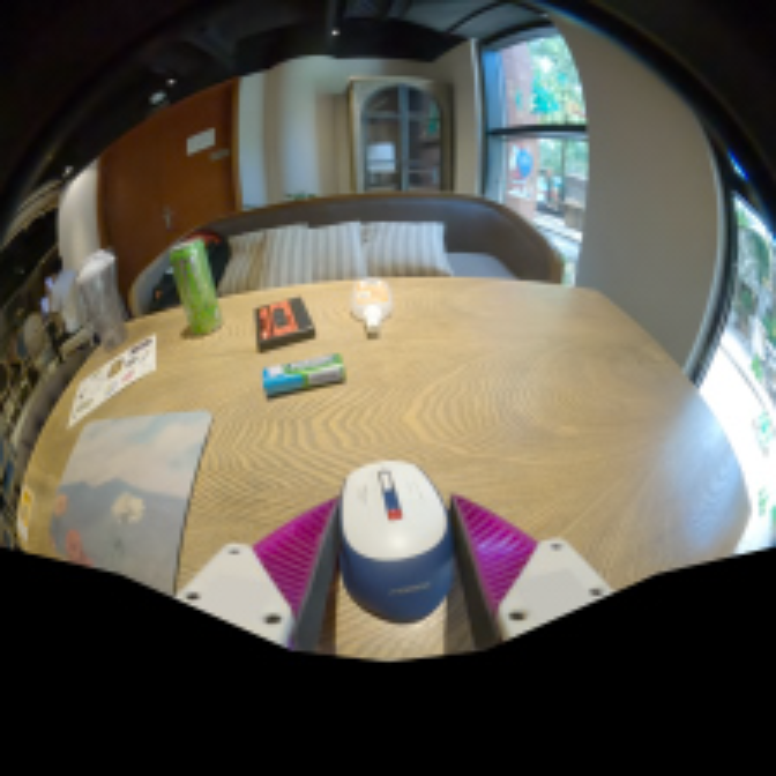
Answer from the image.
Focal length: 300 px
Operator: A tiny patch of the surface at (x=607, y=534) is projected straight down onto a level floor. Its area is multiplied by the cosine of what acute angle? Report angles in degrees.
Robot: 0
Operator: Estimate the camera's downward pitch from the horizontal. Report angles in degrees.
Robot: 40
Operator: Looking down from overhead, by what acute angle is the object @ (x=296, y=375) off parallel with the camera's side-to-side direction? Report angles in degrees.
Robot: 15
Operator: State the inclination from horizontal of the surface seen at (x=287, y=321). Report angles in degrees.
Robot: 1
